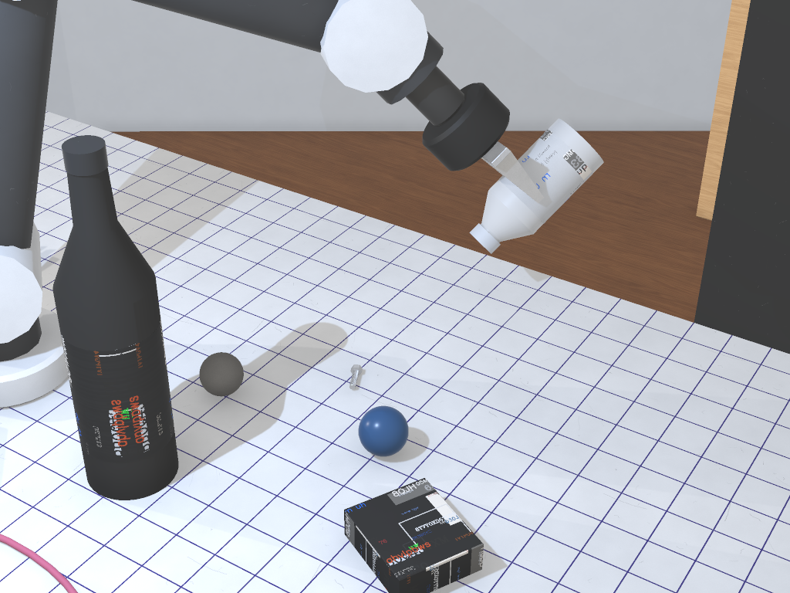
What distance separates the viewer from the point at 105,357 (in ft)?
2.919

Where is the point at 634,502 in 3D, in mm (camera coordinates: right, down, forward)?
(195, 168, 972)

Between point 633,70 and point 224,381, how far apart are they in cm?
235.9

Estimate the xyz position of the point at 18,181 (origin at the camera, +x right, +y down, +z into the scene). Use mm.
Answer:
(-311, -95, 985)

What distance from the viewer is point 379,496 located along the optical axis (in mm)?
935

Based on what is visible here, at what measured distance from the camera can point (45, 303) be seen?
1.207 m

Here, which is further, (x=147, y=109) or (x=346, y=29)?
(x=147, y=109)

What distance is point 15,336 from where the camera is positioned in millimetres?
1039

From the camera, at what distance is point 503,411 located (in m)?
1.068

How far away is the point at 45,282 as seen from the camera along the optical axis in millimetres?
1240

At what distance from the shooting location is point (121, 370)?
2.951ft

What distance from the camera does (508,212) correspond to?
3.738ft

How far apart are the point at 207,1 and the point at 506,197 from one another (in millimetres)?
342

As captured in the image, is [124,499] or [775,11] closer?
[124,499]

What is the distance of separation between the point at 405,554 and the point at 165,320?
0.416m

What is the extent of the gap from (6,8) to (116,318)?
25.2 centimetres

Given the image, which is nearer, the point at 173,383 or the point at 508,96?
the point at 173,383
